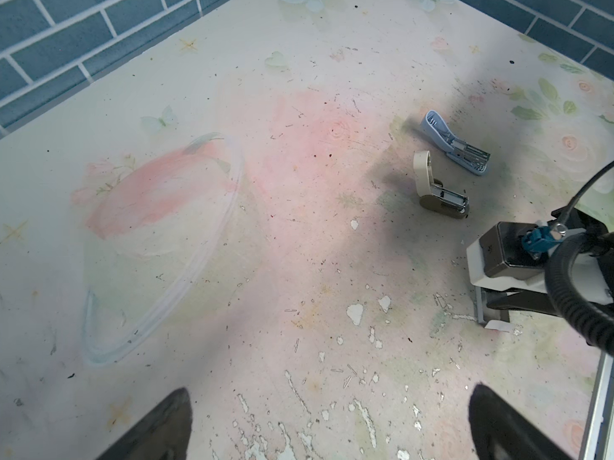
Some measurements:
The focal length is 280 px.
Question: Quick check: fingertips to the blue stapler near (455, 144), along the approach axis, how far? Measure in m.
Answer: Approx. 0.337 m.

Question: The cream stapler near (437, 194) is how far from the camera? Measure in m.
Answer: Approx. 0.344 m.

Question: is the blue stapler near (455, 144) on the gripper's right side
Yes or no?
Answer: Yes.

Question: End effector frame, image vertical: up or down toward the blue stapler near (455, 144)?
Answer: Up.

Question: Quick one: lateral offset from the jaws to the cream stapler near (437, 194)? Measure in m.
Answer: Right: 0.137 m.

